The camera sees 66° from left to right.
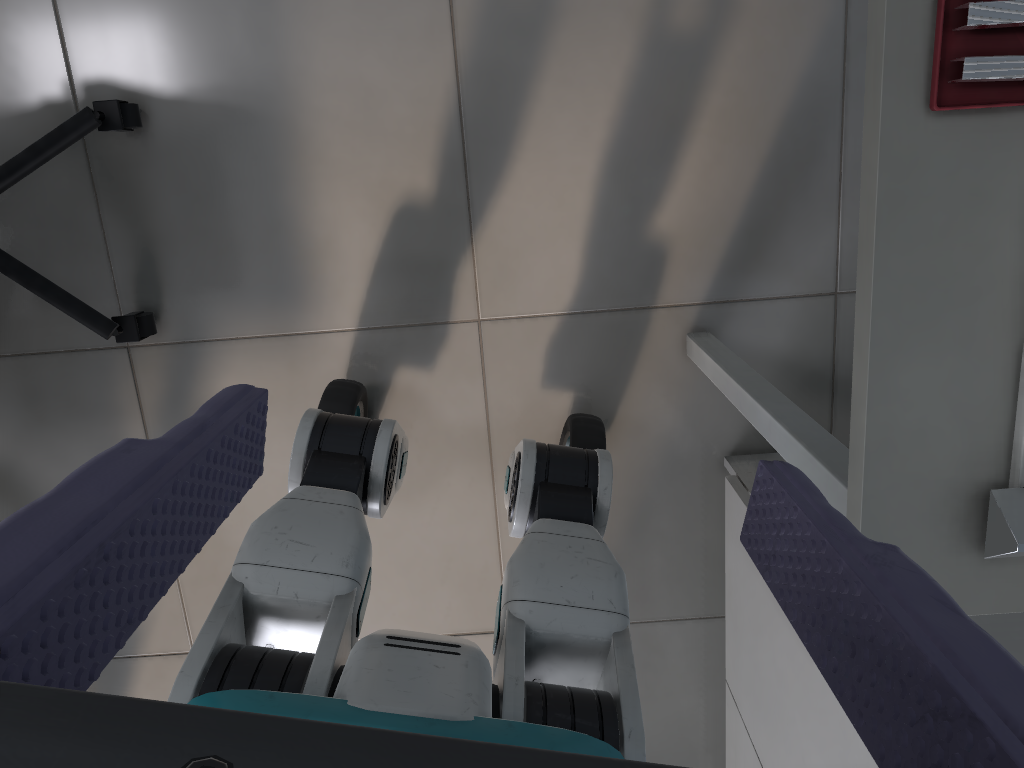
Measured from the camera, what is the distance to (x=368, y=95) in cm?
122.7

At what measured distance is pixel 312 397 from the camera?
4.466 ft

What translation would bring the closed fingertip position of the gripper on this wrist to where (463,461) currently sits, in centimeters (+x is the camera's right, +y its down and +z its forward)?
(-8.6, 11.7, 118.7)

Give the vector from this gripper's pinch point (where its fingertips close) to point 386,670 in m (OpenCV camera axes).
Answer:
(-0.095, 0.197, 0.389)

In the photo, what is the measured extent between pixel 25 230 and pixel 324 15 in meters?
0.606

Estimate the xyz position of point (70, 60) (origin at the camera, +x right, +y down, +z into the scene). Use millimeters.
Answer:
(-686, -502, 1213)

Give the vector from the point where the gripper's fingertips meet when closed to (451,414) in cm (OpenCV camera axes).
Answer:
(-10.6, 3.2, 116.3)

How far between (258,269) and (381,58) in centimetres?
39.4

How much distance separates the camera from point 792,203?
1.273 metres

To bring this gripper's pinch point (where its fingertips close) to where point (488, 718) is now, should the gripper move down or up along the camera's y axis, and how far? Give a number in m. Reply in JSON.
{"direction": "down", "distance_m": 0.218}

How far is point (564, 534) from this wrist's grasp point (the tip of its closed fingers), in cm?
62.7

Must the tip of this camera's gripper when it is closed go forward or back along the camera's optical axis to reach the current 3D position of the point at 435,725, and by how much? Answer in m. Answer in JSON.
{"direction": "forward", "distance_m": 0.338}

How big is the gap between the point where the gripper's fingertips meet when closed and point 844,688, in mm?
94

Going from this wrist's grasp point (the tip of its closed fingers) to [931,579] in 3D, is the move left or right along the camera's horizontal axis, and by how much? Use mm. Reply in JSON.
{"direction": "right", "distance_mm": 81}

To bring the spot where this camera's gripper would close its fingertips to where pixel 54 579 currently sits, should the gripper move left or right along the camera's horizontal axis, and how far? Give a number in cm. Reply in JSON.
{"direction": "left", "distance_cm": 6.3}

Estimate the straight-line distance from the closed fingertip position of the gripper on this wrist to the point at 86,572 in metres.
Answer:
0.112

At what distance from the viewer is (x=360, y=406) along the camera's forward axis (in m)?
1.296

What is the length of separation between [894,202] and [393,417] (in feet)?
3.251

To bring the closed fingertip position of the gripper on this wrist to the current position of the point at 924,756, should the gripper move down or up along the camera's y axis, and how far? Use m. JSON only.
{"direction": "down", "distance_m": 0.036}

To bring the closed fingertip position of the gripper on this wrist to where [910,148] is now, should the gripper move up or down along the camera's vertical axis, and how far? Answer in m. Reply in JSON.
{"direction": "up", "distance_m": 0.173}
